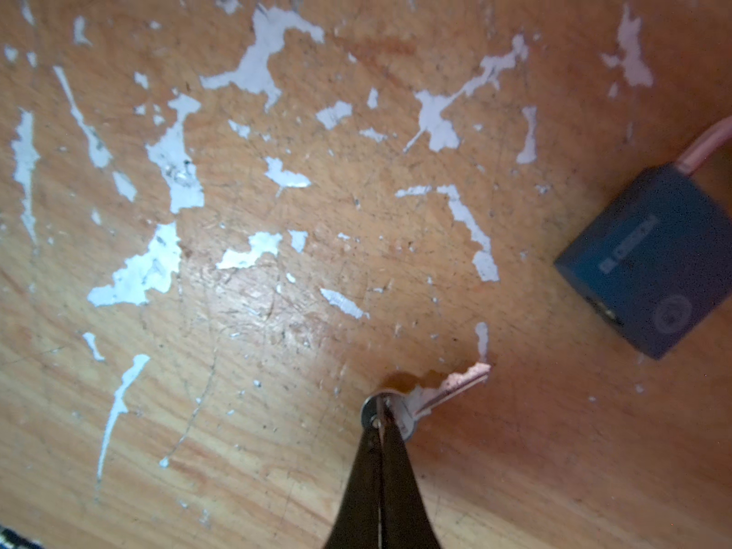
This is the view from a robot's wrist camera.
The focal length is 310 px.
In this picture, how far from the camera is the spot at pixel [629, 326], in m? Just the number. 0.079
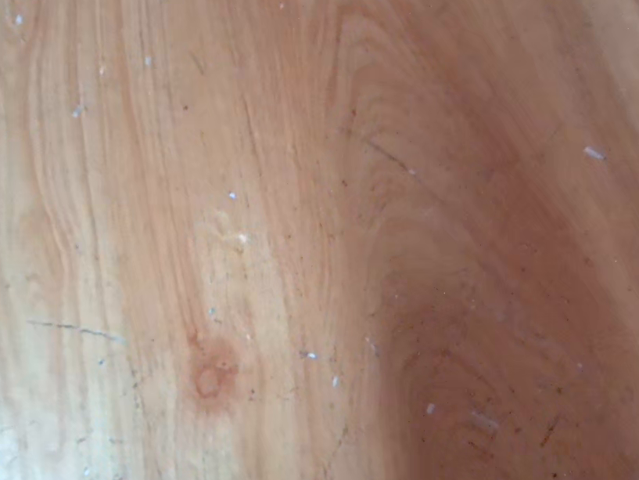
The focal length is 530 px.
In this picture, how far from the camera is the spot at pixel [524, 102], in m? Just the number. 0.150
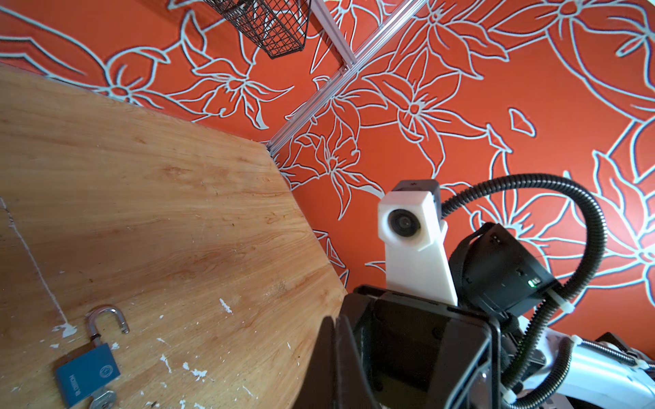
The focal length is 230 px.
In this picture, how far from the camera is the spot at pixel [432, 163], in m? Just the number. 0.664
